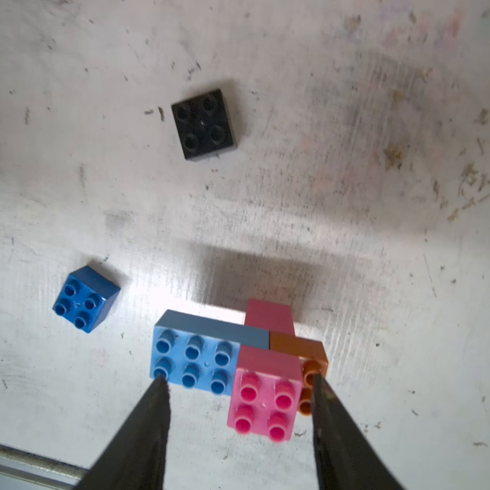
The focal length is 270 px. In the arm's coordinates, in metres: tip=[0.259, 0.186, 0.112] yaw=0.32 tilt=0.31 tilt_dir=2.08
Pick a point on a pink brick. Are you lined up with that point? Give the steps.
Pink brick: pixel (268, 376)
Going straight down, the gripper lands at: (252, 287)
Gap right in the image ≈ 0.010 m
Gap up in the image ≈ -0.013 m
Image right, in the arm's axes = (cos(yaw), sin(yaw)) = (cos(0.32), sin(0.32)) = (0.949, 0.315)
Image up, in the arm's axes = (-sin(yaw), cos(yaw)) = (-0.315, 0.949)
Move = gap right × image right + gap up × image up = 0.010 × (0.949, 0.315) + (-0.013) × (-0.315, 0.949) = (0.014, -0.009) m
New position = tip + move = (0.259, 0.186) + (0.014, -0.009) = (0.273, 0.177) m
Length of the move = √(0.014² + (-0.009)²) = 0.017 m
Lined up (within 0.02 m)? 0.017 < 0.02, so yes
